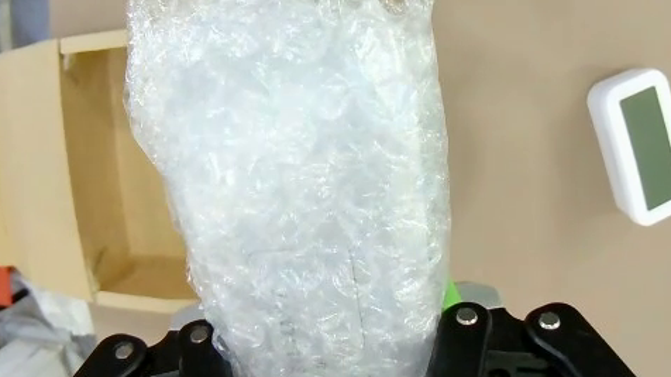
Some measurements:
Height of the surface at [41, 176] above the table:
8.3 centimetres.
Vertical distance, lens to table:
46.5 centimetres.
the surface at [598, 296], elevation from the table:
0.0 centimetres.
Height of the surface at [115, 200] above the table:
1.6 centimetres.
